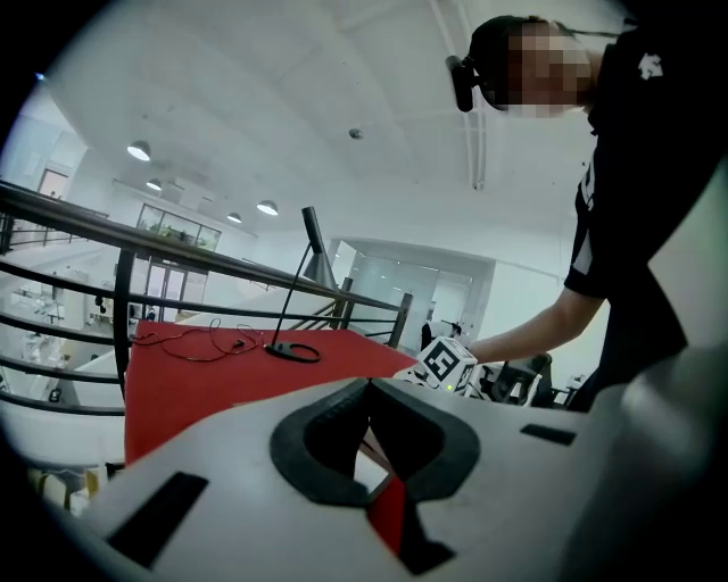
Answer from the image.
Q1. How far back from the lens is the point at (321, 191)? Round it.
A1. 4.2 m

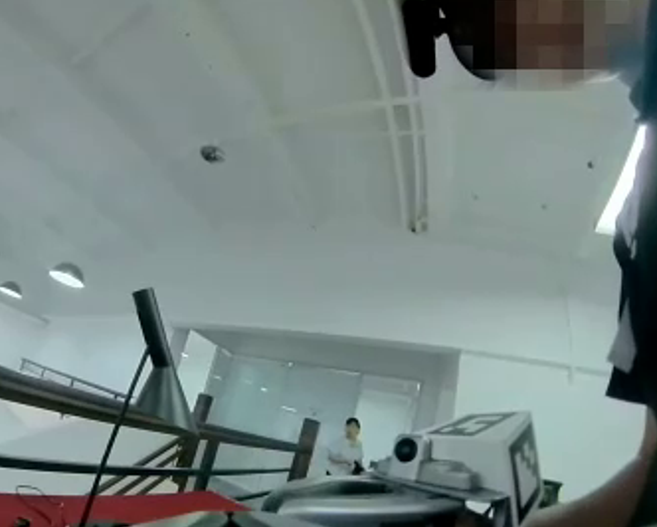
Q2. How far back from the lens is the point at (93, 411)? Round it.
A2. 0.6 m

